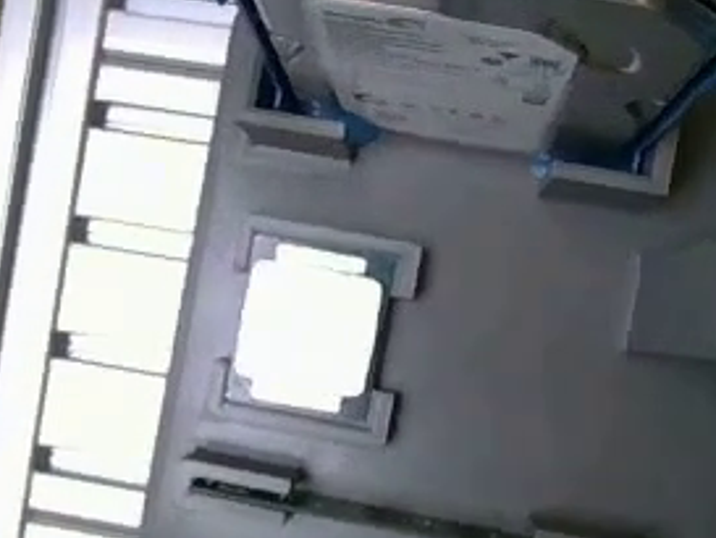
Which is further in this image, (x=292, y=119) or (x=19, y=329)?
(x=19, y=329)

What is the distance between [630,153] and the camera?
30.2 centimetres

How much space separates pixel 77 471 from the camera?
0.349 m

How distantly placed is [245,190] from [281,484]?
0.097 metres

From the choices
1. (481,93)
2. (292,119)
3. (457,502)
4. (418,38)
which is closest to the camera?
(418,38)

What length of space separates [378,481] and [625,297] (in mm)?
98

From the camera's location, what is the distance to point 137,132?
1.160 feet

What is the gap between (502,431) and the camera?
32.8cm

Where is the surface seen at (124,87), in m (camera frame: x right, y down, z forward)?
(-0.079, -0.061, 0.354)

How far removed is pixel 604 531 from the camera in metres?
0.324

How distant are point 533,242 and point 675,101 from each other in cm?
8.8

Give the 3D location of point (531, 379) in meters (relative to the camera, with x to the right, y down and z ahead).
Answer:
(0.055, 0.035, 0.329)

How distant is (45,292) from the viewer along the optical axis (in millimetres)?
350

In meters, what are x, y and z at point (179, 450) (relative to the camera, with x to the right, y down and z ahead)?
(-0.059, 0.060, 0.335)

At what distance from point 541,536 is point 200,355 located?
12.2cm

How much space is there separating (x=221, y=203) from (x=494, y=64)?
127mm

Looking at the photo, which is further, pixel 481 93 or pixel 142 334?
pixel 142 334

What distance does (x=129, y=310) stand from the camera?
347mm

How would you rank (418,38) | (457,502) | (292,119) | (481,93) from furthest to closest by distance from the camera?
(457,502), (292,119), (481,93), (418,38)

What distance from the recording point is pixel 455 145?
1.104 feet

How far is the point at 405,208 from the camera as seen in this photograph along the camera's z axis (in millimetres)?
335

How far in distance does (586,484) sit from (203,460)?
0.121 metres

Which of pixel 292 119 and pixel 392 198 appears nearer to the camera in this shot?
pixel 292 119
